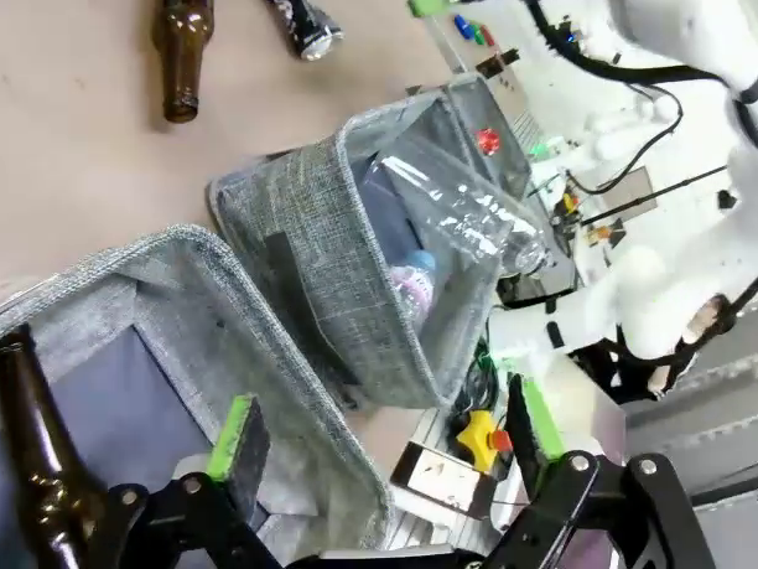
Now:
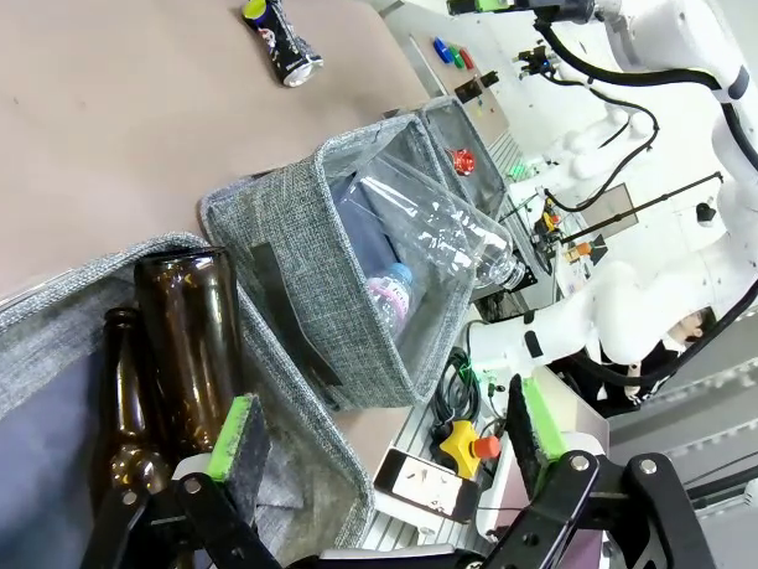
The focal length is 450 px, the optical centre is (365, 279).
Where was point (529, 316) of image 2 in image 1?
[551, 305]
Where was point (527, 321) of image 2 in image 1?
[549, 311]
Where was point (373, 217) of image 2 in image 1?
[395, 201]
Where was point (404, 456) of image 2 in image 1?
[420, 449]
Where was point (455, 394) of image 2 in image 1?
[473, 383]
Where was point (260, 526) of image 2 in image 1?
[272, 533]
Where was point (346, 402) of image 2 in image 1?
[364, 400]
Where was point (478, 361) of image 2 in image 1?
[497, 348]
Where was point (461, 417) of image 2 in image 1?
[479, 406]
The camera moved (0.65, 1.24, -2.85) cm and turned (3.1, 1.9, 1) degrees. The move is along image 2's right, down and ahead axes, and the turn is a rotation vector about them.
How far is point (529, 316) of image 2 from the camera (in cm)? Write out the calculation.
In image 1: (551, 305)
Lens distortion: too large to triangulate
Estimated depth ≈ 89.0 cm
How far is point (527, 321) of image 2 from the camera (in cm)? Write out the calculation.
In image 1: (549, 311)
Lens distortion: too large to triangulate
Estimated depth ≈ 88.2 cm
